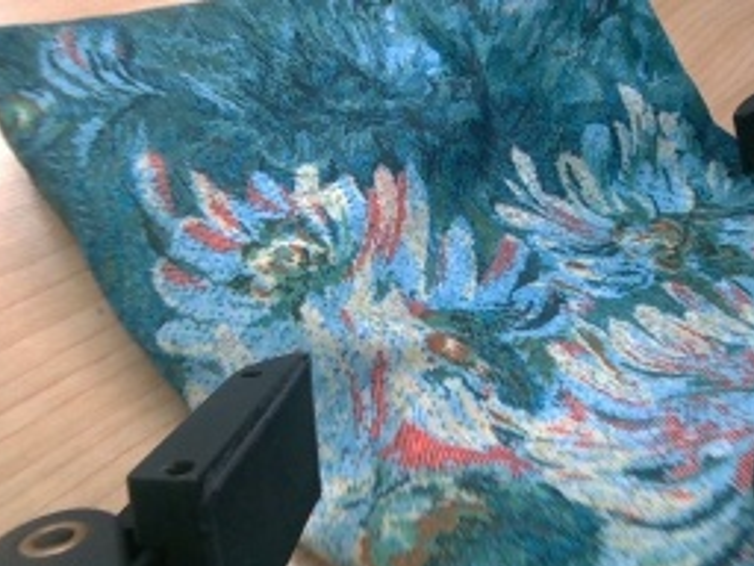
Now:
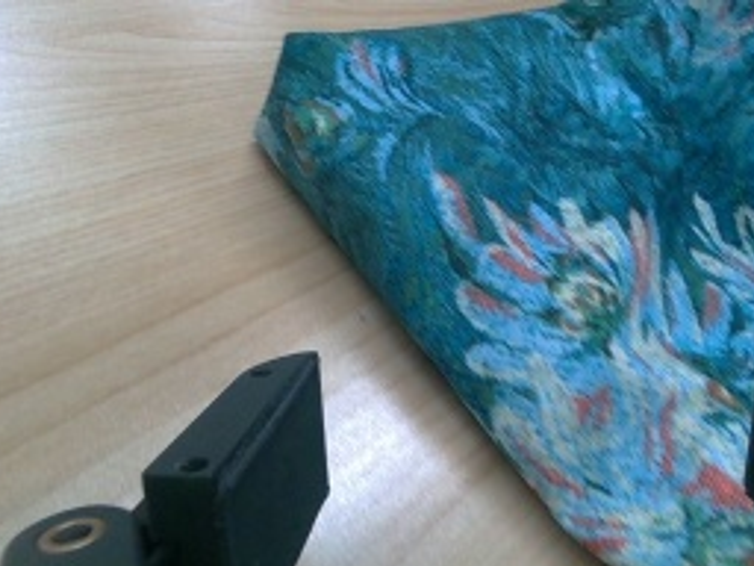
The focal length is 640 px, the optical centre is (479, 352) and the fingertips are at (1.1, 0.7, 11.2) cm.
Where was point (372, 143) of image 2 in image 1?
[72, 130]
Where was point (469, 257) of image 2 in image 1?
[165, 234]
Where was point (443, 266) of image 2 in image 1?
[141, 246]
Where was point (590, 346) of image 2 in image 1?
[279, 310]
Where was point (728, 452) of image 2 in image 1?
[437, 409]
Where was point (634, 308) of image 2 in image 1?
[363, 267]
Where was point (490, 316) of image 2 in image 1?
[181, 291]
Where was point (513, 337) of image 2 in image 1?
[201, 310]
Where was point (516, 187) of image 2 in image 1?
[242, 157]
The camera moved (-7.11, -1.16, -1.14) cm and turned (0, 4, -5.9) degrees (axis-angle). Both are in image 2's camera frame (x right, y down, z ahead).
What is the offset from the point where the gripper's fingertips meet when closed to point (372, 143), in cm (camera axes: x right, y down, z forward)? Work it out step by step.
Match in image 1: (72, 130)
Lens distortion: small
Without the rotation = (72, 130) rotated by (0, -4, 5.9) degrees = (33, 74)
Disparity in x = 33 - 372 = -339 px
Pixels from centre = 33 - 479 = -446 px
Depth = (focal length * move right - pixels from centre * move ahead) / disparity = (640 * (-7.11) - (-446) * (-1.14)) / (-339) = (-4550.4 - 508.44) / (-339) = -5058.84 / (-339) = 14.9 cm
Right of the camera = (x - centre x) * depth / focal length = (372 - 479) * 14.9 / 640 = -2.5 cm
Down from the camera = (y - centre y) * depth / focal length = (143 - 352) * 14.9 / 640 = -4.9 cm
Offset = (right, down, depth) - fingertips = (-2.5, -4.9, 14.9) - (1.1, 0.7, 11.2) = (-3.6, -5.6, 3.7) cm
Between the fingers? no
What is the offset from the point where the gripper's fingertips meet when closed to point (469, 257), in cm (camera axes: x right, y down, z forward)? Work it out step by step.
Match in image 1: (165, 234)
Lens distortion: small
Without the rotation = (165, 234) rotated by (0, -4, 5.9) degrees = (122, 194)
Disparity in x = 122 - 469 = -347 px
Pixels from centre = 122 - 479 = -357 px
Depth = (focal length * move right - pixels from centre * move ahead) / disparity = (640 * (-7.11) - (-357) * (-1.14)) / (-347) = (-4550.4 - 406.98) / (-347) = -4957.38 / (-347) = 14.3 cm
Right of the camera = (x - centre x) * depth / focal length = (469 - 479) * 14.3 / 640 = -0.2 cm
Down from the camera = (y - centre y) * depth / focal length = (257 - 352) * 14.3 / 640 = -2.1 cm
Offset = (right, down, depth) - fingertips = (-0.2, -2.1, 14.3) - (1.1, 0.7, 11.2) = (-1.3, -2.8, 3.1) cm
Between the fingers? no
